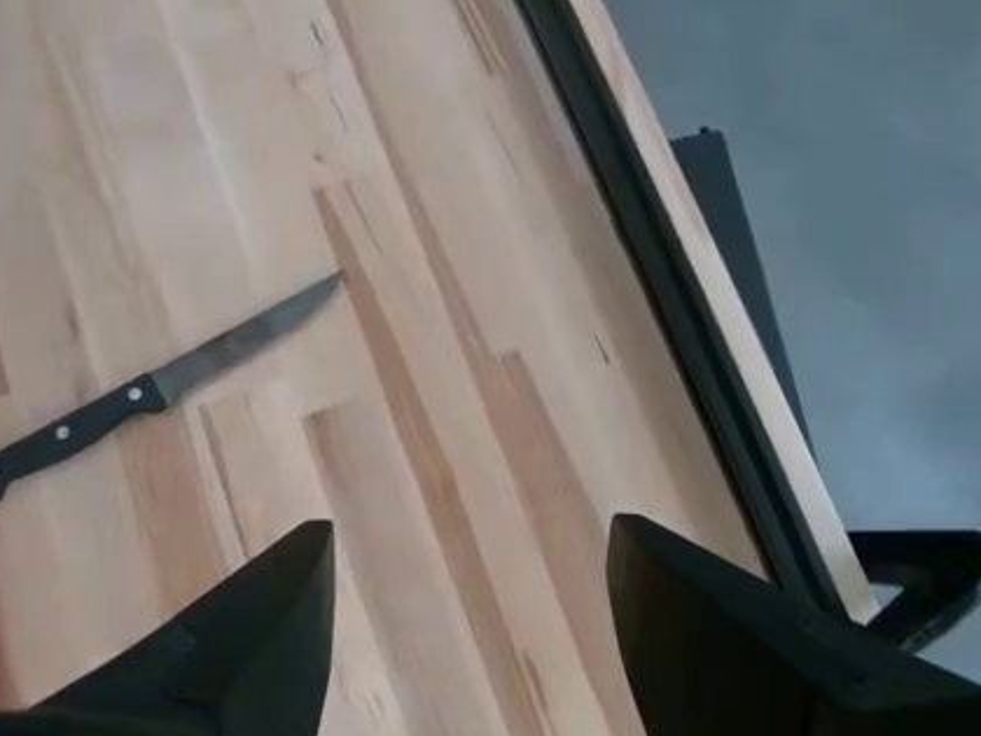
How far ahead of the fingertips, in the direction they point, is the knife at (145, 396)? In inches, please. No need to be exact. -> Roughly 10 in ahead of the tips.
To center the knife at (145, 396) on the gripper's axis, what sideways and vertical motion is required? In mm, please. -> It's 134 mm left and 64 mm down.
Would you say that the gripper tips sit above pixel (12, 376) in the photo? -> No.
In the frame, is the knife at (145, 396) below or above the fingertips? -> In the frame, the knife at (145, 396) is above the fingertips.
